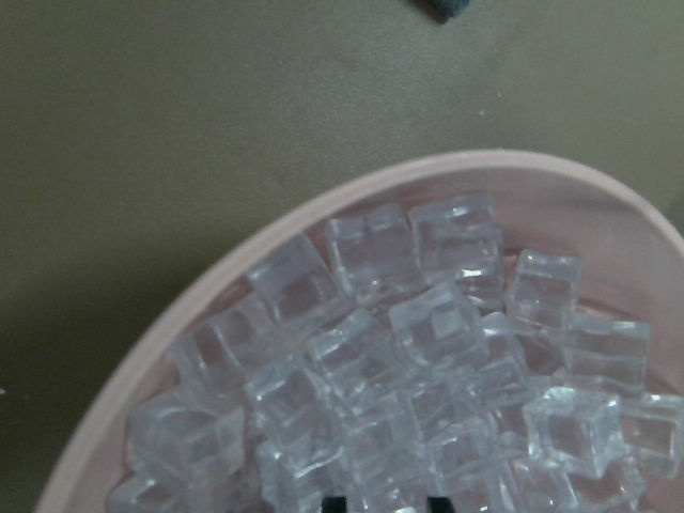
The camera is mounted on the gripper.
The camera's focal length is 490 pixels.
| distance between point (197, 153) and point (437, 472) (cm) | 13.8 |
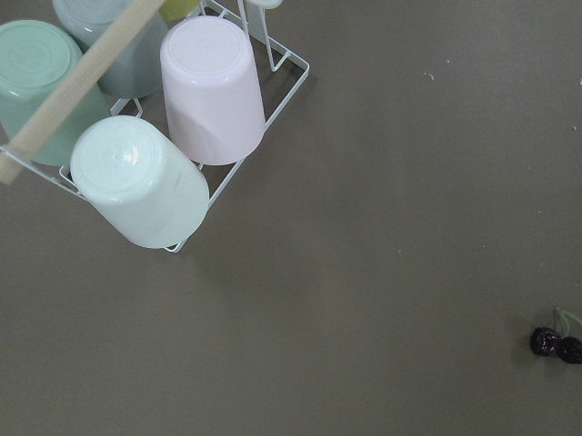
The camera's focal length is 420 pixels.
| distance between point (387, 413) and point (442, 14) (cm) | 40.8 |
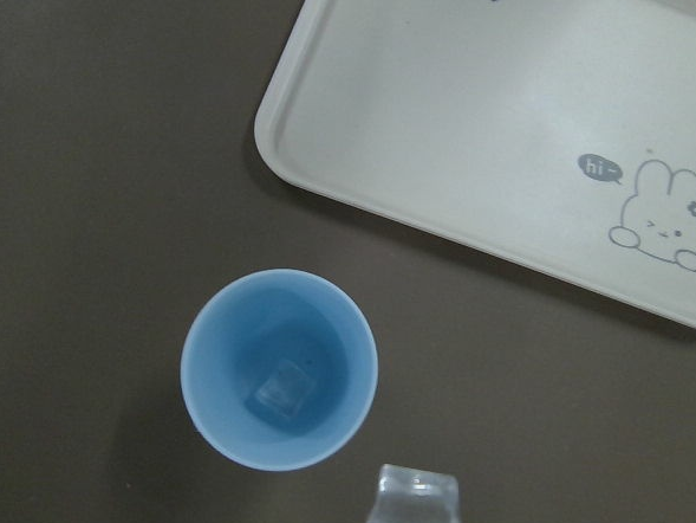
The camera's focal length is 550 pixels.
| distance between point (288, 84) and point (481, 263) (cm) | 15.7 |
